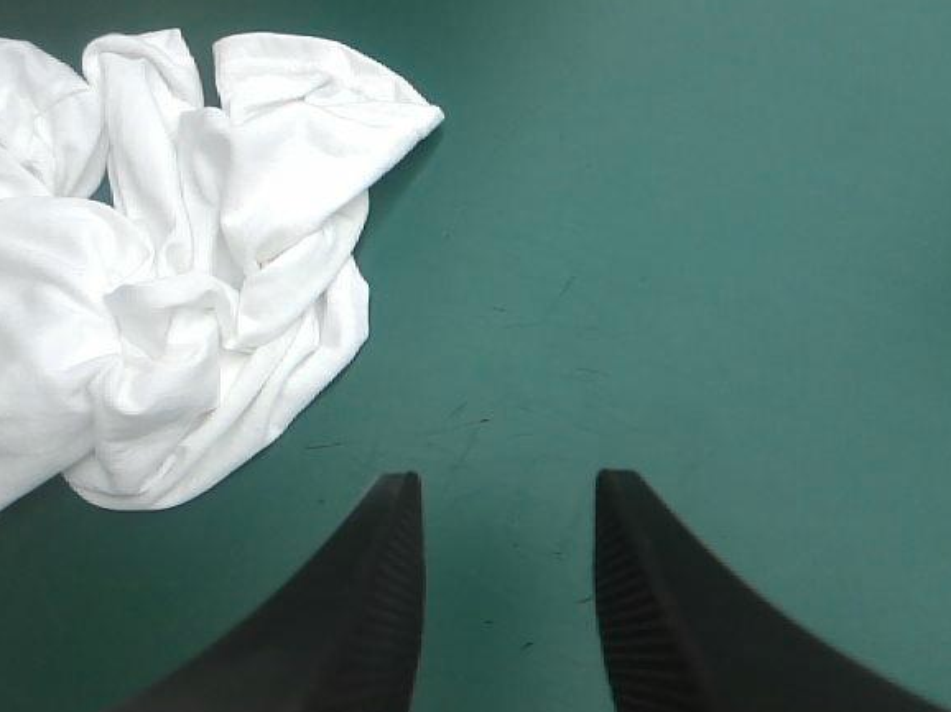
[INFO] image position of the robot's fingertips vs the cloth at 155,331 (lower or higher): lower
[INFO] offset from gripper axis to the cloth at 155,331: left by 5.8 inches; down by 2.2 inches
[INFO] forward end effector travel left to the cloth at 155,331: 8.8 inches
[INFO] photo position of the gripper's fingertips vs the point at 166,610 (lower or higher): higher
